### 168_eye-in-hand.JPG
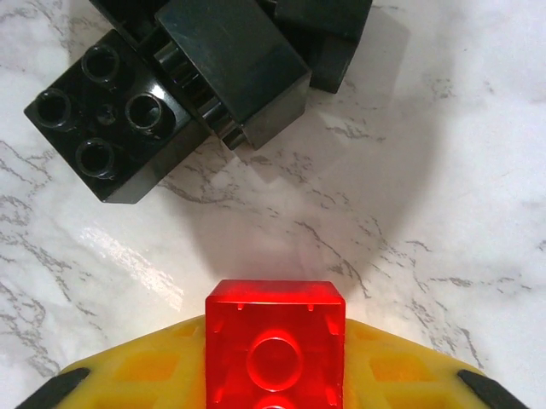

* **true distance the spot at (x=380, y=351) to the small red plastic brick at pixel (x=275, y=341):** 0.9 inches
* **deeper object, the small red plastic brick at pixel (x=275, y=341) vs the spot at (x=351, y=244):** the spot at (x=351, y=244)
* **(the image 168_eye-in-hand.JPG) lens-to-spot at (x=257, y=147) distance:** 3.9 inches
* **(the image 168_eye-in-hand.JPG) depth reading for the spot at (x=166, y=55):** 2.9 inches
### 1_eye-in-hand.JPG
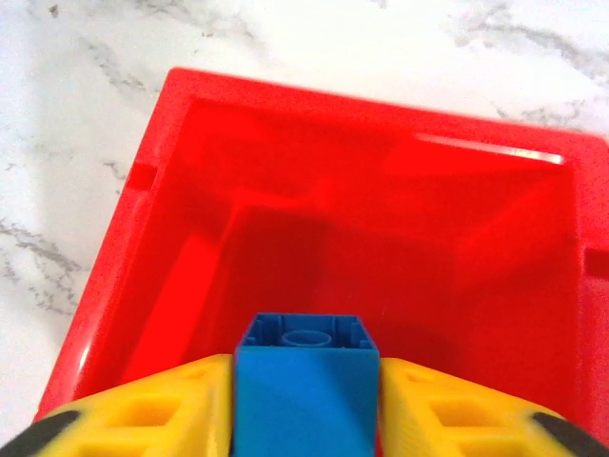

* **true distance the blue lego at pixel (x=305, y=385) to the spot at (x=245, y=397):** 0.5 inches
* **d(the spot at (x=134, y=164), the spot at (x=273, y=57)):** 5.3 inches
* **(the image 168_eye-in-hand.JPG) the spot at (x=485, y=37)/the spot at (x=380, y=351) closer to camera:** the spot at (x=380, y=351)
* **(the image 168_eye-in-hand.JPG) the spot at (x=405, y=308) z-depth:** 3.9 inches
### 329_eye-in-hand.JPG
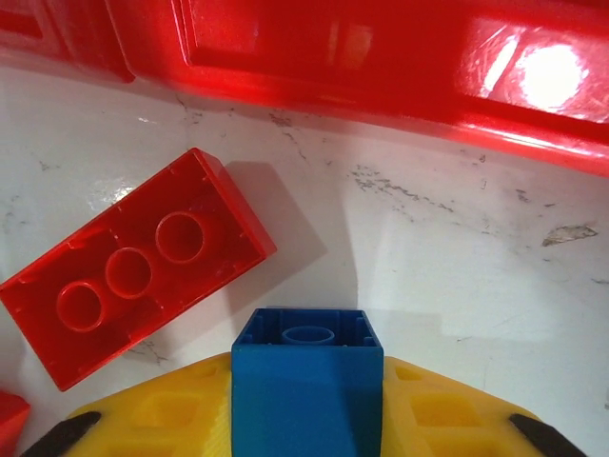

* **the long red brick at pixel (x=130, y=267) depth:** 3.7 inches
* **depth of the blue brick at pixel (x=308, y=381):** 3.0 inches
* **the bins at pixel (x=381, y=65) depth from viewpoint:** 2.8 inches
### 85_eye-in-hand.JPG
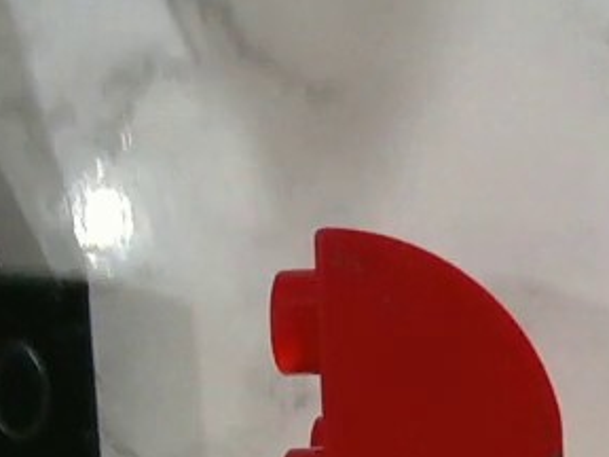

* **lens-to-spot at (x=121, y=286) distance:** 5.2 inches
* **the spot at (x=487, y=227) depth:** 4.7 inches
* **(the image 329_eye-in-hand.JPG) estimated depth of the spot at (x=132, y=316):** 3.7 inches
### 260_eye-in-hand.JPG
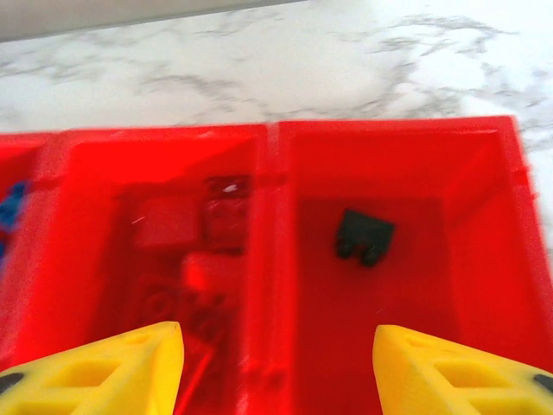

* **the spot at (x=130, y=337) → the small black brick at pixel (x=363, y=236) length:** 5.8 inches
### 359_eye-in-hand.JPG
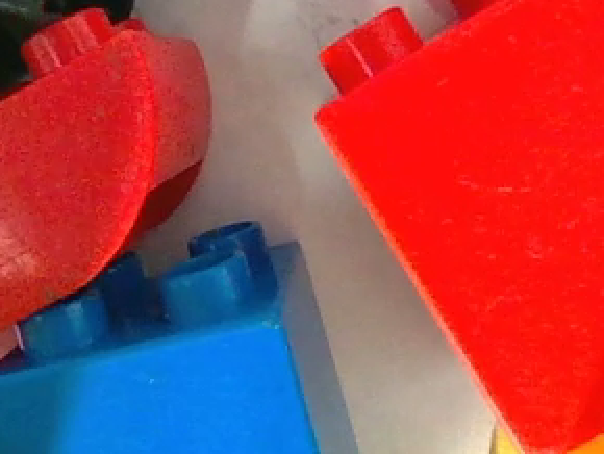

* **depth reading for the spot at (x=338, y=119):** 2.8 inches
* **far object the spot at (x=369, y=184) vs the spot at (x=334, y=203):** the spot at (x=334, y=203)
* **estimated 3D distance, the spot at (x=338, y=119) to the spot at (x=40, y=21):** 1.2 inches
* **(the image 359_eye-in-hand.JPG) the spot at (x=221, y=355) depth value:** 3.1 inches
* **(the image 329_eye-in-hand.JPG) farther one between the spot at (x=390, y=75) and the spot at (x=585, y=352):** the spot at (x=585, y=352)
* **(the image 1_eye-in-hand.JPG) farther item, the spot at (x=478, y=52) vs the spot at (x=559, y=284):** the spot at (x=478, y=52)
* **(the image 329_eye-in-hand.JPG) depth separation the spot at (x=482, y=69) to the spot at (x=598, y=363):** 1.4 inches
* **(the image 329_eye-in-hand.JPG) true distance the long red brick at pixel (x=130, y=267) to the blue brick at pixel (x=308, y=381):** 2.1 inches
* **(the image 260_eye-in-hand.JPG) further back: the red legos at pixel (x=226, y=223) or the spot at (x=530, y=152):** the spot at (x=530, y=152)
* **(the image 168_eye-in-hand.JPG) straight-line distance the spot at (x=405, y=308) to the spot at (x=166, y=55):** 3.7 inches
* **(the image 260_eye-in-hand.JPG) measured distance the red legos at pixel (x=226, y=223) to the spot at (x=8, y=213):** 5.7 inches
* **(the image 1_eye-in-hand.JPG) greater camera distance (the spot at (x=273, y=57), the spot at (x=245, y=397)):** the spot at (x=273, y=57)
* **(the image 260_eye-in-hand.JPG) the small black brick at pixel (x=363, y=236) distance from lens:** 7.9 inches
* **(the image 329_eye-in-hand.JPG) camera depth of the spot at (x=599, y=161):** 3.0 inches
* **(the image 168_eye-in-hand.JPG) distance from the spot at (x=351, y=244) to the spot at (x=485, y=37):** 2.9 inches
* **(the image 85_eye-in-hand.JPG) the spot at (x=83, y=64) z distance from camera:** 5.4 inches
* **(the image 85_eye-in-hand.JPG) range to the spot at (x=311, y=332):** 2.7 inches
